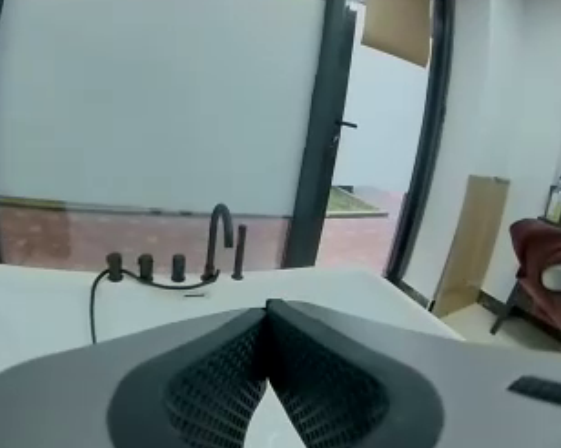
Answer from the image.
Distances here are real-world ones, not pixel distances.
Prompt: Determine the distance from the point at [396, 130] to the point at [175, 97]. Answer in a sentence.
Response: Going straight from the point at [396, 130] to the point at [175, 97] covers 1337 mm.

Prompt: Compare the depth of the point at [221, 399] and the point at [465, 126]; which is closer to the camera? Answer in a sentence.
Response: Between the point at [221, 399] and the point at [465, 126], the one more in the foreground is the point at [221, 399].

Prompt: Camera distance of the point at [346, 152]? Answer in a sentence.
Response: Seen from the camera, the point at [346, 152] lies at a depth of 1519 mm.

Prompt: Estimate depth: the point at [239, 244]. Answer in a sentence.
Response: In this image, the depth of the point at [239, 244] is roughly 885 mm.

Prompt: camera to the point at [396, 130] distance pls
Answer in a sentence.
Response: Looking through the camera, the point at [396, 130] is about 1627 mm away.

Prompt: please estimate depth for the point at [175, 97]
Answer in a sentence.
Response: The point at [175, 97] lies at roughly 1047 mm from the camera.

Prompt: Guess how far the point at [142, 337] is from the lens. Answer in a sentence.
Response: The point at [142, 337] has a depth from the camera of 80 mm.

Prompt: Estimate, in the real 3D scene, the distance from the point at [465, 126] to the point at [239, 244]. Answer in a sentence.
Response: A straight line from the point at [465, 126] to the point at [239, 244] would be 1705 mm long.

